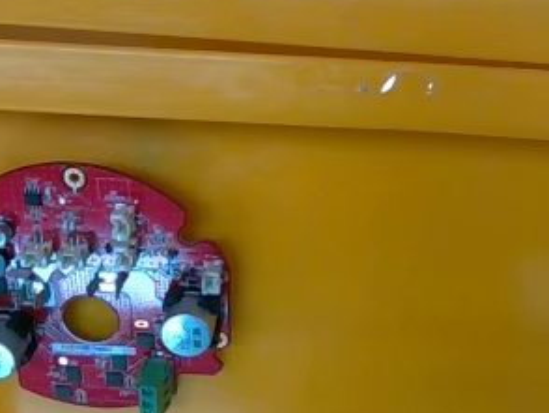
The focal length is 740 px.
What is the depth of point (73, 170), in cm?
21.6
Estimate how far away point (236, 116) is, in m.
0.163
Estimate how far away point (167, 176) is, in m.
0.229
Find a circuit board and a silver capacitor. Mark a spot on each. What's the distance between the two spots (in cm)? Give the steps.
Circuit board: pixel (32, 245), depth ≈ 22.6 cm
Silver capacitor: pixel (185, 327), depth ≈ 22.3 cm
Offset in the image plane ≈ 5.4 cm
Depth offset = 22.6 − 22.3 = 0.3 cm
Straight-line distance = √(offset in the image plane² + depth offset²) = √(5.4² + 0.3²) = 5.4 cm
